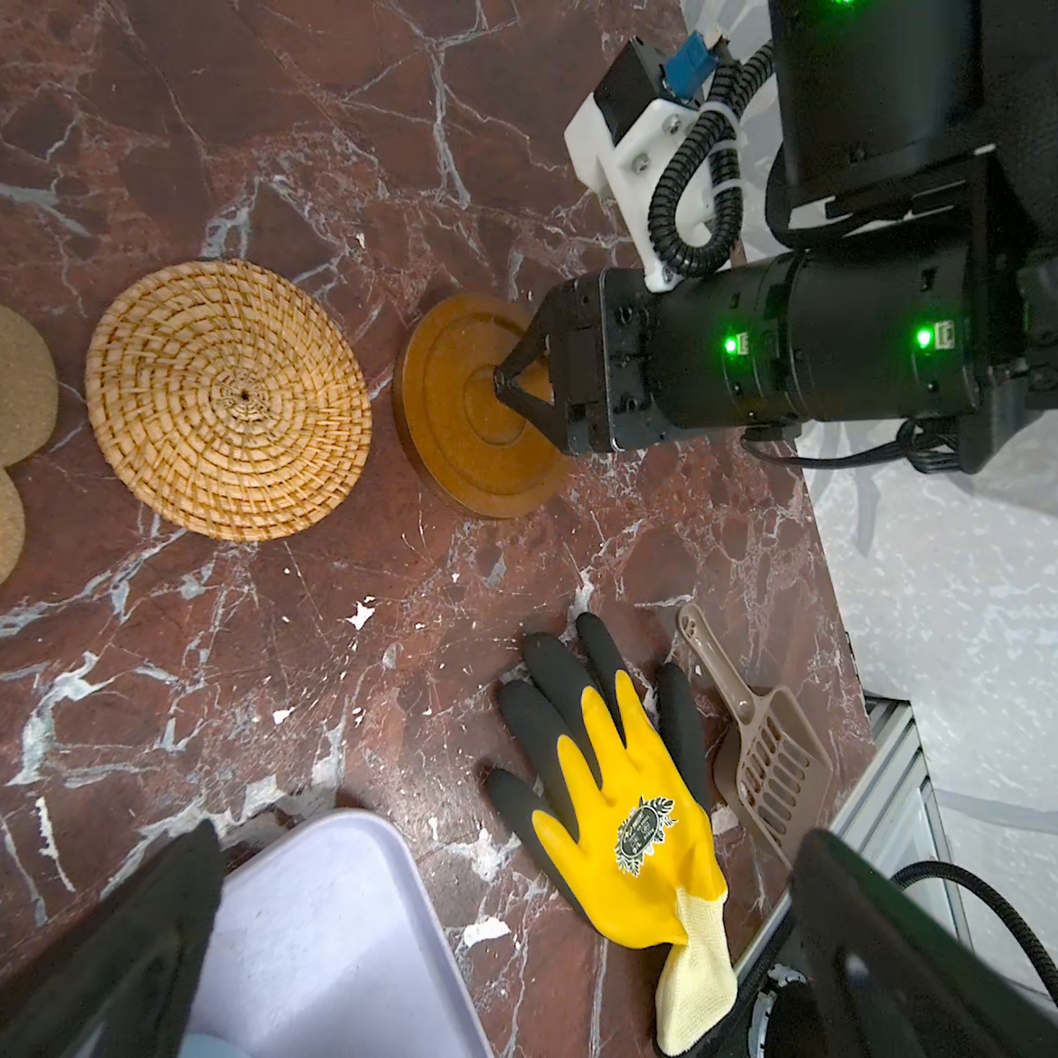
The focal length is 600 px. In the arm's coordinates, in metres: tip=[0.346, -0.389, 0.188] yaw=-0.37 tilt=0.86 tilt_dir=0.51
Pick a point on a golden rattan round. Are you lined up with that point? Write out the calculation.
Golden rattan round: at (227, 398)
Spot straight below the gripper: (233, 728)
Error right in the image ≈ -0.011 m
Error up in the image ≈ 0.121 m
Image right, in the arm's axes = (cos(yaw), sin(yaw)) = (cos(-0.37), sin(-0.37)) = (0.932, -0.362)
Image up, in the arm's axes = (-sin(yaw), cos(yaw)) = (0.362, 0.932)
Move = error right × image right + error up × image up = -0.011 × (0.932, -0.362) + 0.121 × (0.362, 0.932) = (0.034, 0.117) m
Target = tip + move = (0.346, -0.389) + (0.034, 0.117) = (0.380, -0.272) m
Length of the move = √(0.034² + 0.117²) = 0.122 m
Lined up (within 0.02 m)? 0.122 ≥ 0.02, so no
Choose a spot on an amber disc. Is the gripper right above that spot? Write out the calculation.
Amber disc: at (465, 413)
Spot straight below the gripper: (233, 728)
Error right in the image ≈ 0.098 m
Error up in the image ≈ 0.135 m
Image right, in the arm's axes = (cos(yaw), sin(yaw)) = (cos(-0.37), sin(-0.37)) = (0.932, -0.362)
Image up, in the arm's axes = (-sin(yaw), cos(yaw)) = (0.362, 0.932)
Move = error right × image right + error up × image up = 0.098 × (0.932, -0.362) + 0.135 × (0.362, 0.932) = (0.140, 0.090) m
Target = tip + move = (0.346, -0.389) + (0.140, 0.090) = (0.486, -0.299) m
Length of the move = √(0.140² + 0.090²) = 0.166 m
Lined up (within 0.02 m)? 0.166 ≥ 0.02, so no
